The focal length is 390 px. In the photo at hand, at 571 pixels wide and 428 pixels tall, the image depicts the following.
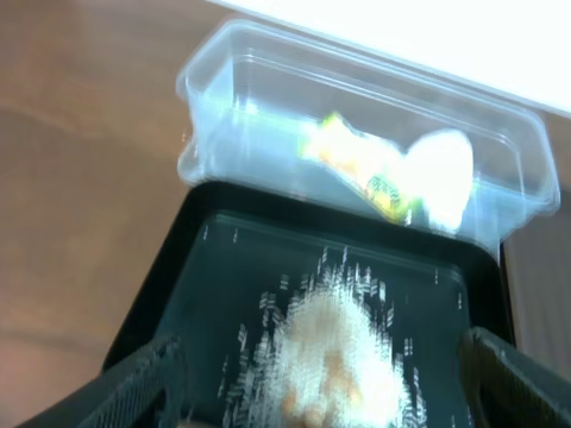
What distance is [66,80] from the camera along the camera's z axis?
1.473 feet

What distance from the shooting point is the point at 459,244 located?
331 millimetres

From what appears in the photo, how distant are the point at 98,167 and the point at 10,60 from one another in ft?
0.662

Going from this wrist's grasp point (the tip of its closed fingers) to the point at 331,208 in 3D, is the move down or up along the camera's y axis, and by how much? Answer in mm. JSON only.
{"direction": "up", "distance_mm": 38}

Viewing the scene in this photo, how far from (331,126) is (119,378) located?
0.355m

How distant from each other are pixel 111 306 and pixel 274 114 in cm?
25.9

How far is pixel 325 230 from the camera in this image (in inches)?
13.64

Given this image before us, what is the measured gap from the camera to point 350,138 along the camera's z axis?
0.395 metres

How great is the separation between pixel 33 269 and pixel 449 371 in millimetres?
328

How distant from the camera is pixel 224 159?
35.5 cm

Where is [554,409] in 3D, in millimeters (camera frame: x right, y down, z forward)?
(43, 31, 57)

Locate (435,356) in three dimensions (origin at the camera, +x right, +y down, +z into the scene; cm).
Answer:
(12.0, 11.4, 29.9)

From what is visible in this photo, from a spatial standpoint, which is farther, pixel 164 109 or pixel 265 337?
pixel 164 109

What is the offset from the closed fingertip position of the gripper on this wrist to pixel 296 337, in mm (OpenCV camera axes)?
(1, 59, 198)

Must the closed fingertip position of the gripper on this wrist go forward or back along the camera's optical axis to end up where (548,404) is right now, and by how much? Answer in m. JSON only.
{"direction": "back", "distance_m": 0.036}

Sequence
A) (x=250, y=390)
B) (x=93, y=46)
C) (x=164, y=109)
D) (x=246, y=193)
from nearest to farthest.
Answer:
(x=250, y=390) < (x=246, y=193) < (x=164, y=109) < (x=93, y=46)

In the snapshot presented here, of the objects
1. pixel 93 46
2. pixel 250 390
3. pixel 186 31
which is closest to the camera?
pixel 250 390

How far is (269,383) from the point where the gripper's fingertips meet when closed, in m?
0.197

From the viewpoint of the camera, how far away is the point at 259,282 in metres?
0.320

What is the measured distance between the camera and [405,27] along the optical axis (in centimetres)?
55.5

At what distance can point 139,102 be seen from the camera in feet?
1.447

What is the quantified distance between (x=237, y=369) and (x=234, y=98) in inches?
10.93

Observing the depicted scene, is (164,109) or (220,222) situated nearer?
(220,222)

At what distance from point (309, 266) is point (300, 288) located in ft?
0.075

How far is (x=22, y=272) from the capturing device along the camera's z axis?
30.4 centimetres

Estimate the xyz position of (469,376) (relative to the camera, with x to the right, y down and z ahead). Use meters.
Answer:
(0.045, 0.040, 0.091)

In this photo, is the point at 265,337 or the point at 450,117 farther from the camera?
the point at 450,117
